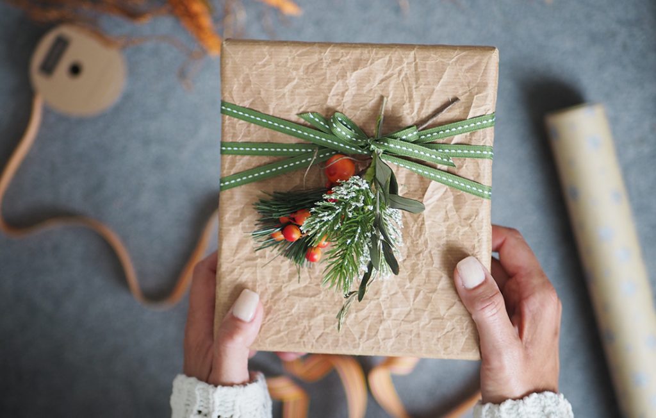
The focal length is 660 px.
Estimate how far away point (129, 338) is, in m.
0.745
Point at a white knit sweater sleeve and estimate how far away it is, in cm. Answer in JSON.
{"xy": [527, 408], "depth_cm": 50.7}
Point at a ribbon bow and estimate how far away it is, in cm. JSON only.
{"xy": [360, 145], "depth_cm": 45.7}
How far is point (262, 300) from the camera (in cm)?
48.2
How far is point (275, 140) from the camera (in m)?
0.470
